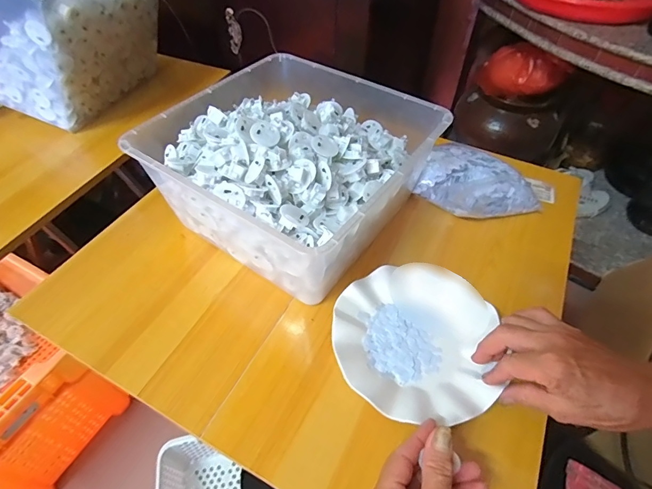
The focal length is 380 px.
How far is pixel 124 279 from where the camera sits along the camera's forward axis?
1.556ft

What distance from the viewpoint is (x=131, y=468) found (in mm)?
872

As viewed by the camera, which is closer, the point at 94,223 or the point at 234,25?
the point at 234,25

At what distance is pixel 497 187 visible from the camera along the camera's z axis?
54.3cm

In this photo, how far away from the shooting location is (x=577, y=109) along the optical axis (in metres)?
1.170

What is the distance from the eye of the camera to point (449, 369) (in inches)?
16.18

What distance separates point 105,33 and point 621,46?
95.2cm

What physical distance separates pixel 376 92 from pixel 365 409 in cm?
41.0

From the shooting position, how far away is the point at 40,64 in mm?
585

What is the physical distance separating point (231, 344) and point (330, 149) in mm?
252

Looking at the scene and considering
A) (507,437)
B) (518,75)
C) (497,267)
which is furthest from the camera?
(518,75)

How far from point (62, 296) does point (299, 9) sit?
0.651 metres

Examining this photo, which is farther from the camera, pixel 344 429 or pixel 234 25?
pixel 234 25

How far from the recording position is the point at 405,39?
1.207 meters

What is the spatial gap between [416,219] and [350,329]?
9.26 inches

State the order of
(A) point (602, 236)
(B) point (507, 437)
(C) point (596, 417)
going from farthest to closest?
(A) point (602, 236) > (B) point (507, 437) > (C) point (596, 417)

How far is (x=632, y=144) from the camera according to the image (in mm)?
1180

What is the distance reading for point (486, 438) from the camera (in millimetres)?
373

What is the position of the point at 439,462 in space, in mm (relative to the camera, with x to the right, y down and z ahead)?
(88, 169, 298)

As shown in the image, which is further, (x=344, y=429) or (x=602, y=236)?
(x=602, y=236)

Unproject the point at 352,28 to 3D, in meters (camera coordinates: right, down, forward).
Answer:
(0.050, -0.408, 0.725)

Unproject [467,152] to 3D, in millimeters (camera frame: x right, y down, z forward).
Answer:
(213, -138, 577)

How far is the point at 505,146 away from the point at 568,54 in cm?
30.2
